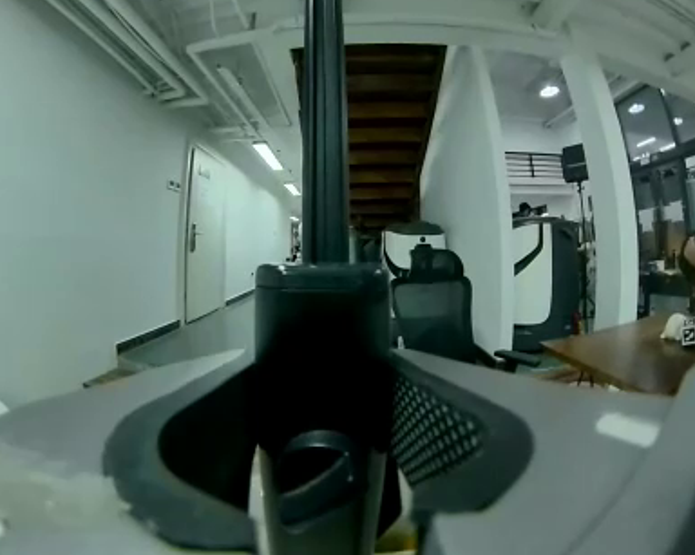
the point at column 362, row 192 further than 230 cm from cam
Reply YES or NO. YES.
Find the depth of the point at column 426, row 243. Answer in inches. I'd estimate 89.4 in.
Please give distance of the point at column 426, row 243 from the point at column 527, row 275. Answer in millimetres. 817 mm or so.
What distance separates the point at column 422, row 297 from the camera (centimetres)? About 138.8 cm.
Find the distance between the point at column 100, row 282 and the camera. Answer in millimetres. Roughly 1510 mm from the viewpoint.
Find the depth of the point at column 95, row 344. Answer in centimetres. I'd estimate 147.0 cm.
